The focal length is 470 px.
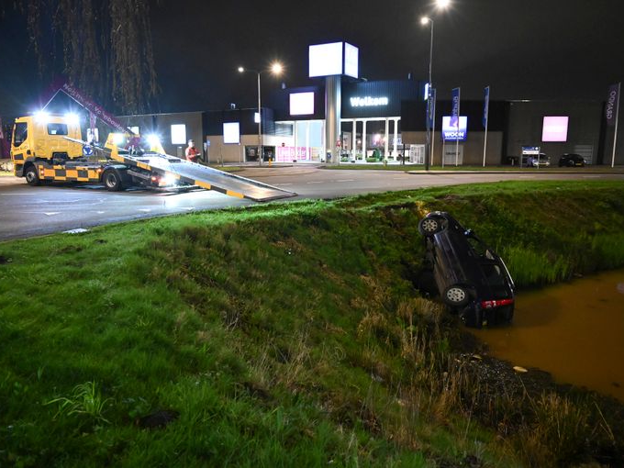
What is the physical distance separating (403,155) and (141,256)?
48741 millimetres

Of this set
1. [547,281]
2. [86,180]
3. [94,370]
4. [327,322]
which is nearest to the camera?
[94,370]

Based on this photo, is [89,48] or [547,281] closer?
[547,281]

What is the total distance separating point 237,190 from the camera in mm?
14419

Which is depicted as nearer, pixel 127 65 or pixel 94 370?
pixel 94 370

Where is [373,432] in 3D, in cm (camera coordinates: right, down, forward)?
(53, 169, 399)

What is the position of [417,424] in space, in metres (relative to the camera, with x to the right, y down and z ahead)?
(0.99, 1.79, 4.42)

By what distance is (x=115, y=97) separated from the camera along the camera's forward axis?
99.8 feet

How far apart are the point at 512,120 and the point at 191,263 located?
53.0 meters

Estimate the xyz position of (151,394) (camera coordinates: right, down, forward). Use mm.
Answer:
(-1199, 1200, 3520)

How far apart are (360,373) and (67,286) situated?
3.50 meters

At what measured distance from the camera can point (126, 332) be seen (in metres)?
4.27

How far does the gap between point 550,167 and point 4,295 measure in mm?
49659

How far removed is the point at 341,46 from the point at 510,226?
4393 cm

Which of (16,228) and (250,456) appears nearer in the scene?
(250,456)

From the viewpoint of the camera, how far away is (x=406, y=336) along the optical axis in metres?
7.97

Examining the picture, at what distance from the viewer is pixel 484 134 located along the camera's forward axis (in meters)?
51.6

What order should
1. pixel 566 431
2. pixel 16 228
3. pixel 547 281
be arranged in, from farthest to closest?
pixel 547 281
pixel 16 228
pixel 566 431

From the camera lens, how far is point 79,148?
69.0 ft

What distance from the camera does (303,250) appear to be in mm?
9243

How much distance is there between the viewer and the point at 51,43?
26969 mm

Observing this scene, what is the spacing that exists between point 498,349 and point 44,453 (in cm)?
761

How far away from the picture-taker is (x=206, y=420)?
3.28 meters
